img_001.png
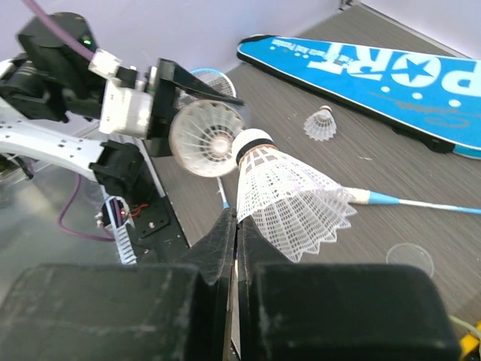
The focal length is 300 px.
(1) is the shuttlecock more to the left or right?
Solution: right
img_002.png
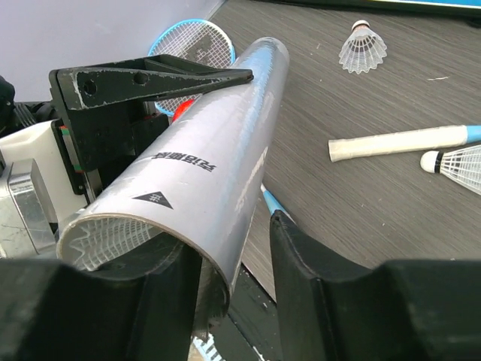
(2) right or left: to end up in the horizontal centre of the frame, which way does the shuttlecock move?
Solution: left
